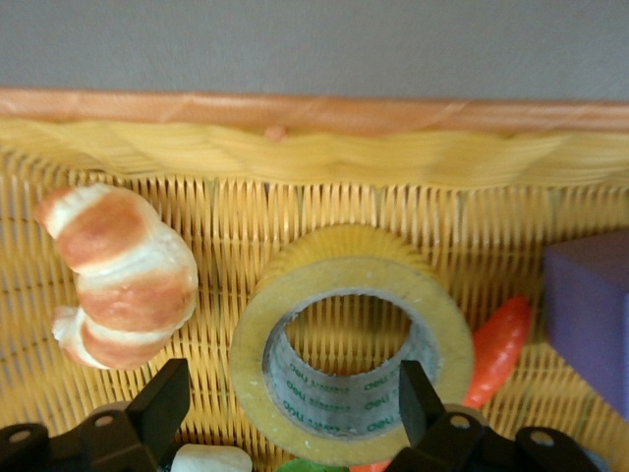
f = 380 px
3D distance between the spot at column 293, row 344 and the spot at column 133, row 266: 0.10 m.
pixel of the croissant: column 124, row 270
